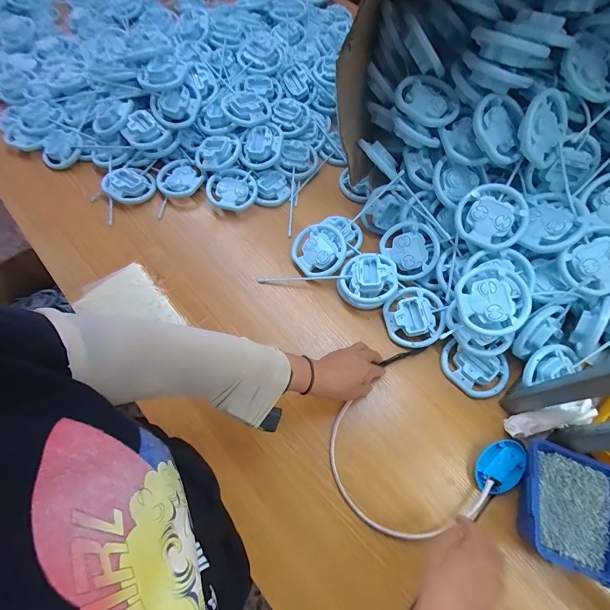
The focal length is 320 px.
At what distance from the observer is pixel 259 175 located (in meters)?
0.722

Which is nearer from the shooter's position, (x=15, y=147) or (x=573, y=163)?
(x=573, y=163)

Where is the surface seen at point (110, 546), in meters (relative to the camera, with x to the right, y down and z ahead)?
(-0.100, 0.125, 0.166)

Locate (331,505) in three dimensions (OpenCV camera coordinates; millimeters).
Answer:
(38, 289, 463)

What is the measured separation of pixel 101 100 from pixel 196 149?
23.5 cm

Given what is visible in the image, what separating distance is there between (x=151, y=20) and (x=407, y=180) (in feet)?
3.431

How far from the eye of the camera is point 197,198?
732 mm

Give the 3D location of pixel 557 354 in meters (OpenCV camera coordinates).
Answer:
(0.380, 0.075, 0.482)

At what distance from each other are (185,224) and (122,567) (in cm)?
64.5

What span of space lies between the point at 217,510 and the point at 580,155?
2.372 feet

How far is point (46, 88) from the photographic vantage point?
0.796 metres

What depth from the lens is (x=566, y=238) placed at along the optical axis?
479mm

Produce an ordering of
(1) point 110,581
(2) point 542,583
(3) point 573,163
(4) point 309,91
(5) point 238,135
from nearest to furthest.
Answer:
(1) point 110,581
(2) point 542,583
(3) point 573,163
(5) point 238,135
(4) point 309,91

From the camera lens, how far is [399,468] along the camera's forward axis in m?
0.488

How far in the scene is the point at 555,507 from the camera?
0.419 meters

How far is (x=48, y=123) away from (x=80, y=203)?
22.5cm

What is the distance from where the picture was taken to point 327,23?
998 mm

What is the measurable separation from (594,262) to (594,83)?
0.851 feet

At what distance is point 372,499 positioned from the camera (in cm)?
46.7

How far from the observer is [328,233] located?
63.9 cm

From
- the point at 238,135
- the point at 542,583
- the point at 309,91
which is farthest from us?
the point at 309,91

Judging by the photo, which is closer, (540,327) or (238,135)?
(540,327)
